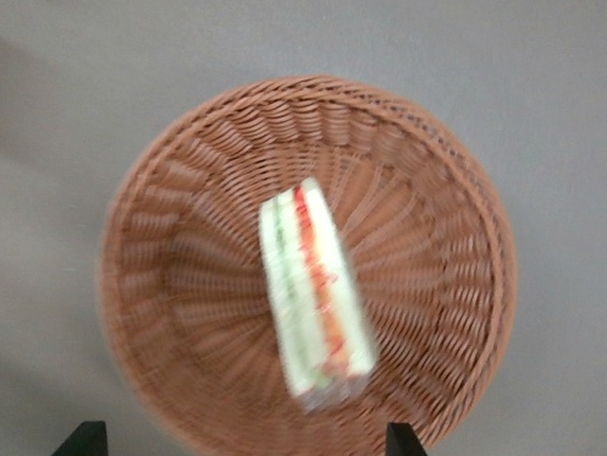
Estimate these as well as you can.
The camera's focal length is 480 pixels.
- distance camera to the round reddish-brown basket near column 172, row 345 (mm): 383
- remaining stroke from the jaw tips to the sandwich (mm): 124
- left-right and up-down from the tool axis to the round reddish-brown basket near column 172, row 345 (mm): left: 78, then down: 39
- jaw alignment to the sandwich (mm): right: 29, then up: 21
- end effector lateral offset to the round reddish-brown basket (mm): left: 78
